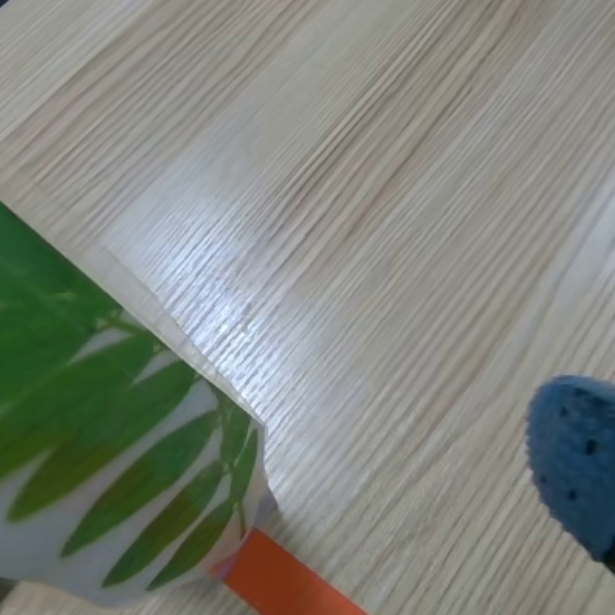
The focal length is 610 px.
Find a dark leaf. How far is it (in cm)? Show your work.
Position in the image: (183, 510)
Edge pixels: (110, 586), (223, 469)
Span in the image = √((223 - 110)² + (586 - 469)²) = 163 px
Actual span ≈ 3.8 cm
Depth = focal length × actual span / span in the image = 610 × 3.8 / 163 = 14.2 cm
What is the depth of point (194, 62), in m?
0.293
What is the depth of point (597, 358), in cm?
21.0
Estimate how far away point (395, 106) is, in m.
0.266
